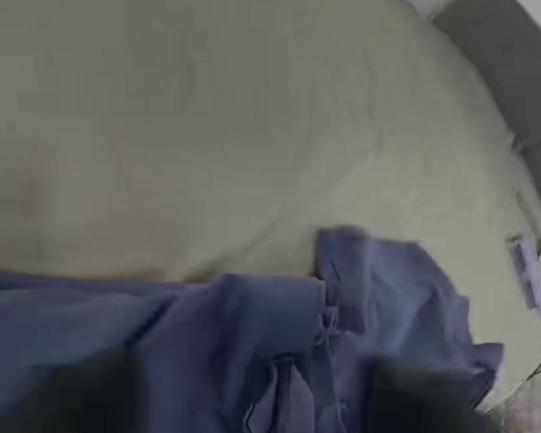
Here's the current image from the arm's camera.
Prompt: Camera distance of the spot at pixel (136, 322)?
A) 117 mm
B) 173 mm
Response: B

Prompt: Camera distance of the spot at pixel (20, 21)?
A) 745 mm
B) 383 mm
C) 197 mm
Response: C

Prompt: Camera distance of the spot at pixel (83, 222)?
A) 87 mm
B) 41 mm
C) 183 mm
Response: C

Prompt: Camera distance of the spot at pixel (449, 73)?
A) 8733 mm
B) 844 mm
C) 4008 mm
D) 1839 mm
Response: B

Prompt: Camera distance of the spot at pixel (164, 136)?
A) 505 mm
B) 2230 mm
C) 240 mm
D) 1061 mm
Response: C

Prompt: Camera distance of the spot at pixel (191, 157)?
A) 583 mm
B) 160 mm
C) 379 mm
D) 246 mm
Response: D

